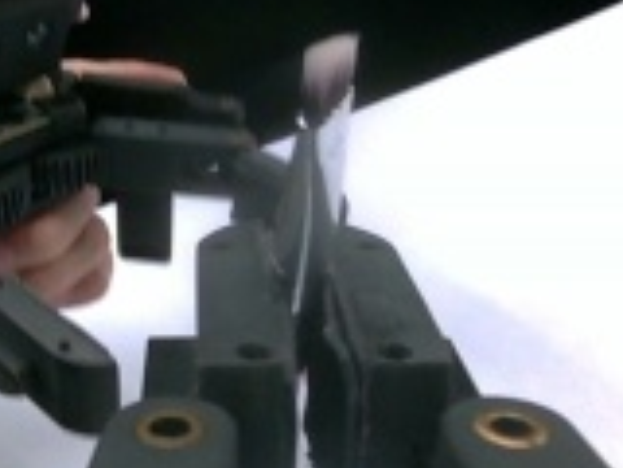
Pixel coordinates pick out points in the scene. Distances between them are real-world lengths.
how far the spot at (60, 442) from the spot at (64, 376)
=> About 17.8 centimetres.
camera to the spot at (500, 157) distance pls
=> About 44.2 centimetres.
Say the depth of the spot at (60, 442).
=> About 33.0 centimetres.
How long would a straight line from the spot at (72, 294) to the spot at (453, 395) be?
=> About 22.6 centimetres.
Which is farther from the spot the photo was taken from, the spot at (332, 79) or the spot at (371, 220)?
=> The spot at (371, 220).
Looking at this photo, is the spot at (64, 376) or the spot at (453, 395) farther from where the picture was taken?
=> The spot at (64, 376).
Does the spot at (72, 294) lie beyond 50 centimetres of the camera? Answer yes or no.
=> No.
